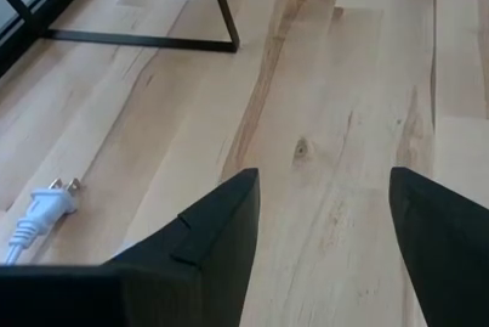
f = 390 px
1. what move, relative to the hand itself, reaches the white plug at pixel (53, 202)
left 15.2 cm, down 7.4 cm, forward 10.4 cm
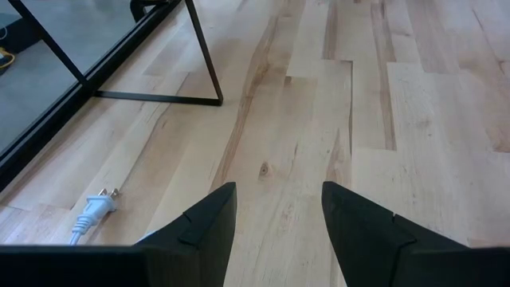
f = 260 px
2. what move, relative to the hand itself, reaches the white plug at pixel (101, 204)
left 15.2 cm, down 7.4 cm, forward 10.4 cm
